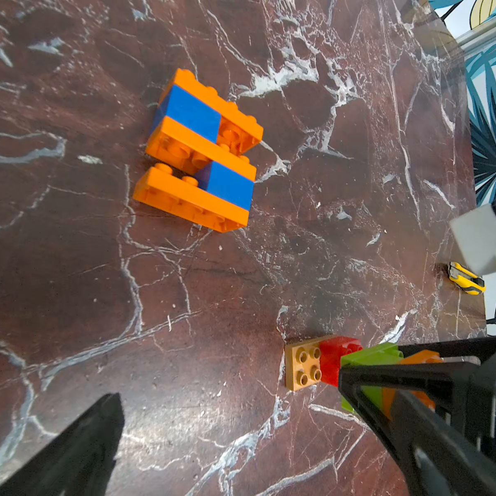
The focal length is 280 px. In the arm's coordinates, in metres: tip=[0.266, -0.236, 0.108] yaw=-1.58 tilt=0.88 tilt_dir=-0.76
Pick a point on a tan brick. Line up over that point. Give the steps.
Tan brick: pixel (302, 368)
Where the gripper would land: (156, 353)
Gap right in the image ≈ 0.115 m
Gap up in the image ≈ -0.025 m
Image right, in the arm's axes = (cos(yaw), sin(yaw)) = (cos(-1.58), sin(-1.58)) = (-0.009, -1.000)
Image up, in the arm's axes = (-sin(yaw), cos(yaw)) = (1.000, -0.009)
Move = gap right × image right + gap up × image up = 0.115 × (-0.009, -1.000) + (-0.025) × (1.000, -0.009) = (-0.026, -0.115) m
New position = tip + move = (0.266, -0.236) + (-0.026, -0.115) = (0.240, -0.351) m
Length of the move = √((-0.026)² + (-0.115)²) = 0.118 m
Lined up already (within 0.02 m)? 0.118 ≥ 0.02, so no
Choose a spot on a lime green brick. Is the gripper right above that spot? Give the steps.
Lime green brick: pixel (370, 356)
Where the gripper would land: (156, 353)
Gap right in the image ≈ 0.124 m
Gap up in the image ≈ -0.008 m
Image right, in the arm's axes = (cos(yaw), sin(yaw)) = (cos(-1.58), sin(-1.58)) = (-0.009, -1.000)
Image up, in the arm's axes = (-sin(yaw), cos(yaw)) = (1.000, -0.009)
Move = gap right × image right + gap up × image up = 0.124 × (-0.009, -1.000) + (-0.008) × (1.000, -0.009) = (-0.009, -0.124) m
New position = tip + move = (0.266, -0.236) + (-0.009, -0.124) = (0.257, -0.360) m
Length of the move = √((-0.009)² + (-0.124)²) = 0.124 m
Lined up (within 0.02 m)? 0.124 ≥ 0.02, so no
